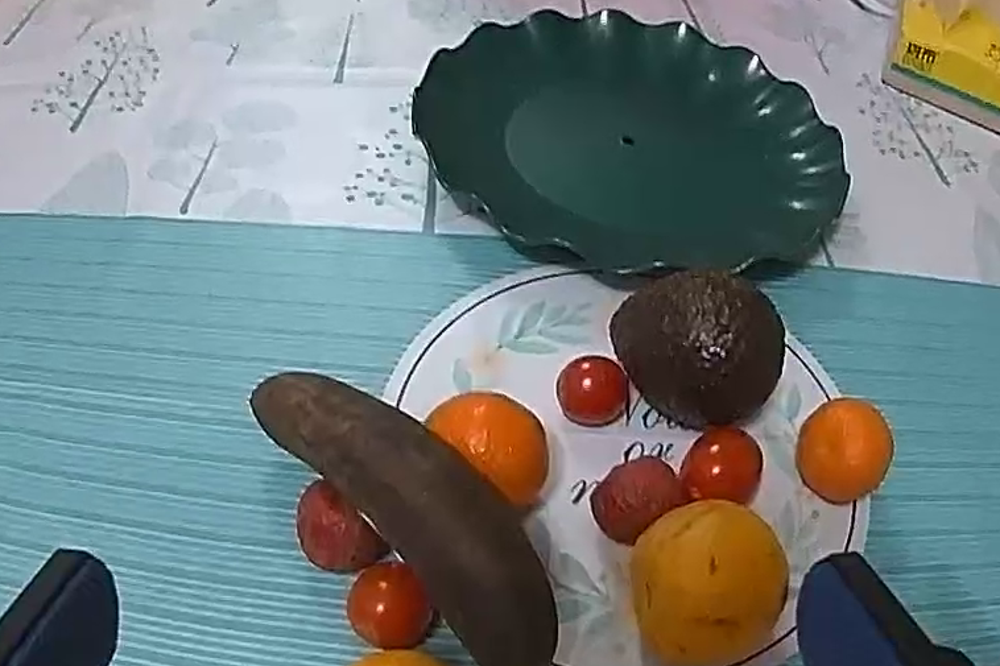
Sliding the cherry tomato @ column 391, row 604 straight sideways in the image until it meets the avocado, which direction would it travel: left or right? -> right
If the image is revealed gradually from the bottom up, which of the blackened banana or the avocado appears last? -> the avocado
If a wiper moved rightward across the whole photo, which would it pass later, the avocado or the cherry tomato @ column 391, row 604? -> the avocado
